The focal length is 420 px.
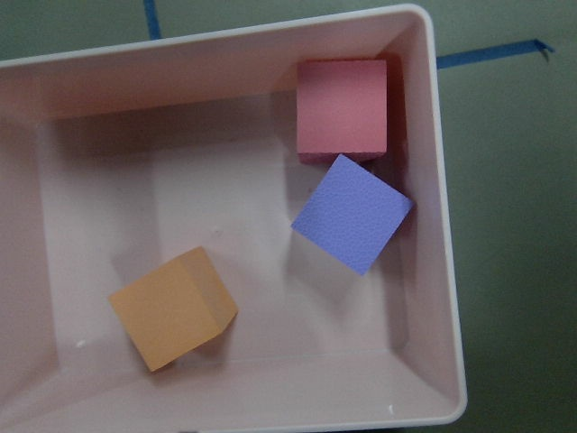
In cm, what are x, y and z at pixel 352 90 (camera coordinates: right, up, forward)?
(4.2, 8.5, 28.3)

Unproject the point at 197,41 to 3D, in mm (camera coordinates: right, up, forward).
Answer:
(-55, 104, 251)

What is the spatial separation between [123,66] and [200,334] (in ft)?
0.618

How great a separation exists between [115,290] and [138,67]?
0.614 feet

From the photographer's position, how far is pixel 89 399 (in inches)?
12.40

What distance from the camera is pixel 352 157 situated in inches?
12.12

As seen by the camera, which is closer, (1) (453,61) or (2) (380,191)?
(2) (380,191)

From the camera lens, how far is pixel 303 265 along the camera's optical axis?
1.134 ft

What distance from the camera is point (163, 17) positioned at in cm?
35.4

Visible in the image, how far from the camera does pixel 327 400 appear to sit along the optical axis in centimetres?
28.0

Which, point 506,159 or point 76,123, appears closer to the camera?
point 506,159

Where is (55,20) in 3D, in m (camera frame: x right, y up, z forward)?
(-0.203, 0.169, 0.360)

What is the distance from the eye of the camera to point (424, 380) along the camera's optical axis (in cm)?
28.8

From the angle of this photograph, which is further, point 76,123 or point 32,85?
point 76,123

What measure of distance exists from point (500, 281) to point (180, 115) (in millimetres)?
297

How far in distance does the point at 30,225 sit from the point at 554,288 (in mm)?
433

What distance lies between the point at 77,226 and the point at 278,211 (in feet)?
0.572

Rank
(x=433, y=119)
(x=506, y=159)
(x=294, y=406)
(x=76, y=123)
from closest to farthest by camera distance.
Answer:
1. (x=433, y=119)
2. (x=294, y=406)
3. (x=506, y=159)
4. (x=76, y=123)

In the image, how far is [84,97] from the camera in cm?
32.0

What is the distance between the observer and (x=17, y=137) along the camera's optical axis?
0.343 meters

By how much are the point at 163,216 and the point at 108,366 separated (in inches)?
5.42

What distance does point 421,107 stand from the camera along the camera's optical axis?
26.0 centimetres

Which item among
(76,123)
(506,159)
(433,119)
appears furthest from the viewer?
(76,123)
